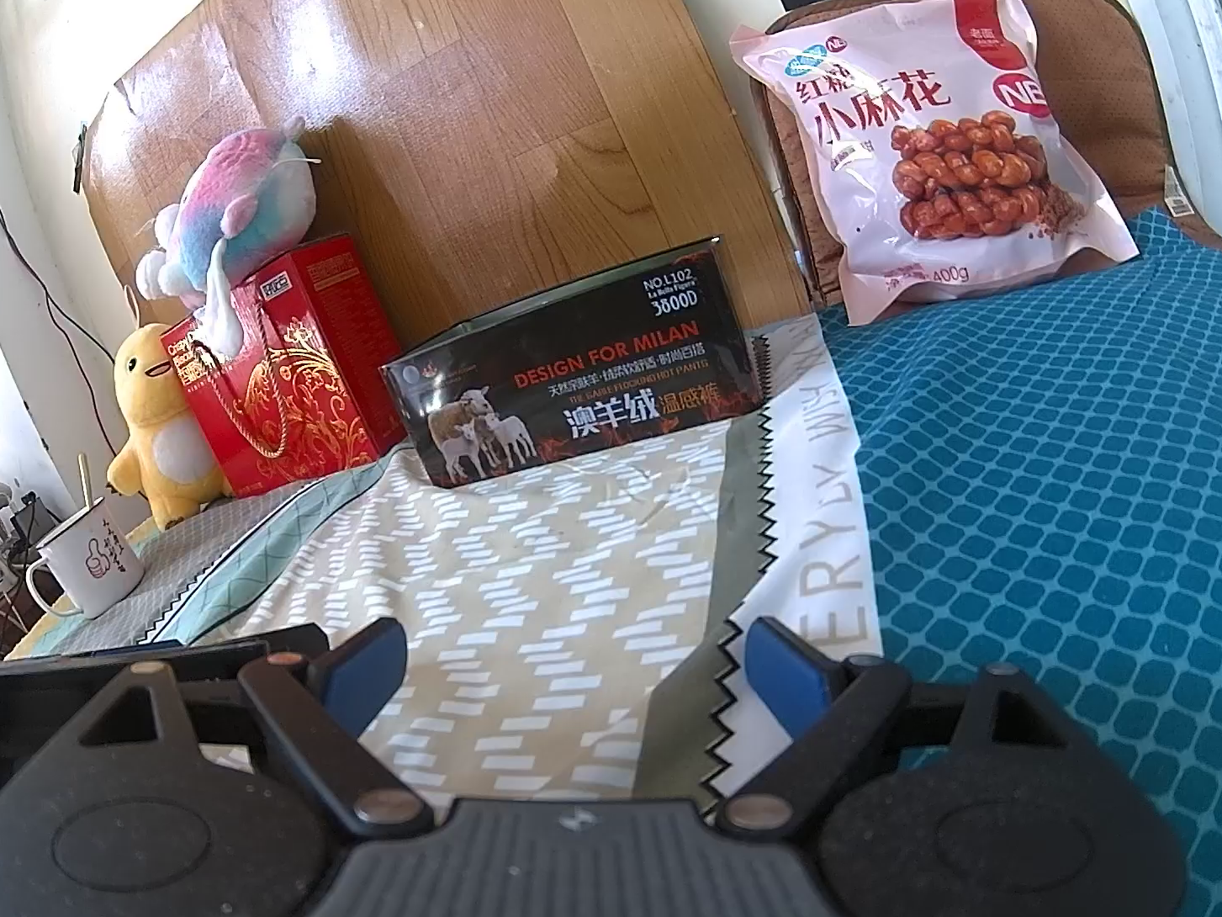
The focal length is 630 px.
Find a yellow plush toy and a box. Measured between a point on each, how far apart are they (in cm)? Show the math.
Yellow plush toy: at (166, 456), depth: about 55.9 cm
Box: at (637, 349), depth: about 30.6 cm
Gap in the image plane: about 45.9 cm
Depth gap = 55.9 - 30.6 = 25.3 cm
Straight-line distance = sqrt(gap in the image plane^2 + depth gap^2) = sqrt(45.9^2 + 25.3^2) = 52.4 cm
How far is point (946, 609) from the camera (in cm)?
14.2
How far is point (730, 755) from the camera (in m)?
0.130
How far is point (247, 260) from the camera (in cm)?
44.6
